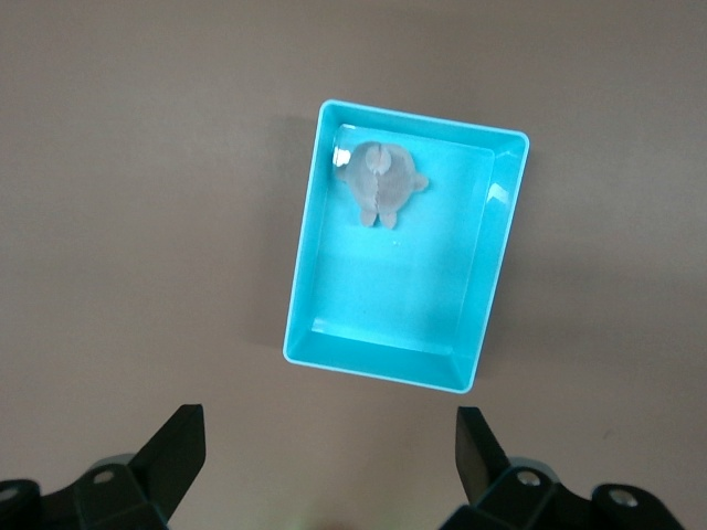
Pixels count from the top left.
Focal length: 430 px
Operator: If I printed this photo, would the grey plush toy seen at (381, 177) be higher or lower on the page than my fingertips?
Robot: higher
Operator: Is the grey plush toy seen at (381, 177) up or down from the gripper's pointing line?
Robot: up
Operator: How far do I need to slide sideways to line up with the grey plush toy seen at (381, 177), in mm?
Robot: right 40 millimetres
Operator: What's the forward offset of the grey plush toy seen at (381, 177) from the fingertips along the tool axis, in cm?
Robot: about 37.6 centimetres
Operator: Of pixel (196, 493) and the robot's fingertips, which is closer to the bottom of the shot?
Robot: pixel (196, 493)
